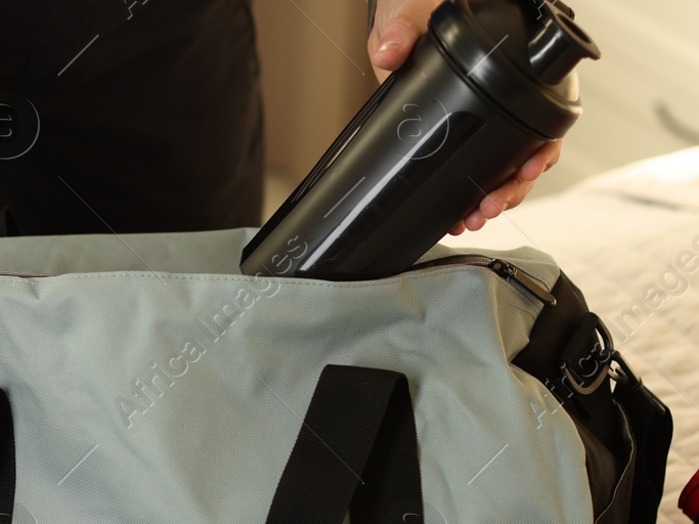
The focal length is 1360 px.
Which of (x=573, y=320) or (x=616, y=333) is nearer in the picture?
(x=573, y=320)

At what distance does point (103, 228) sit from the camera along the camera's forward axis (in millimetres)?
1190

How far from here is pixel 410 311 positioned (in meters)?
0.85

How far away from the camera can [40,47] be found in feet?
3.58

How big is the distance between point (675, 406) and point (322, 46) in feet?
4.93

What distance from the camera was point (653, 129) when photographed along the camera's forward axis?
252 centimetres

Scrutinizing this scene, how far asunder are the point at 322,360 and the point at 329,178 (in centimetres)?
12

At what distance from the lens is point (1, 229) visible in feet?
3.24

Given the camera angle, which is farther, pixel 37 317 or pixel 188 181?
pixel 188 181

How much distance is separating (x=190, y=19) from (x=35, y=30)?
0.14 m

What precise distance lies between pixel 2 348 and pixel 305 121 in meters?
1.86

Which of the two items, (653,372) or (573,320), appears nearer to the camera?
(573,320)

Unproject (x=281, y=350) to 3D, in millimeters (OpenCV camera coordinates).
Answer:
(-41, 54, 830)

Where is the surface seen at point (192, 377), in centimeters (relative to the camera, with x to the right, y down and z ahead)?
(-9, 7, 81)

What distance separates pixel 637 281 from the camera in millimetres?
1325

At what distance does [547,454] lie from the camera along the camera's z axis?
839 millimetres

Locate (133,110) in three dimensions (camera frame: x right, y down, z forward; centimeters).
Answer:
(-18, -13, 116)

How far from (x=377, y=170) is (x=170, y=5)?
37 centimetres

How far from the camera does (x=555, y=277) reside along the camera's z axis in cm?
92

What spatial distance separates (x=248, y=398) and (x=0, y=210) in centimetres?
29

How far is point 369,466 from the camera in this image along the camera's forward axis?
0.83m
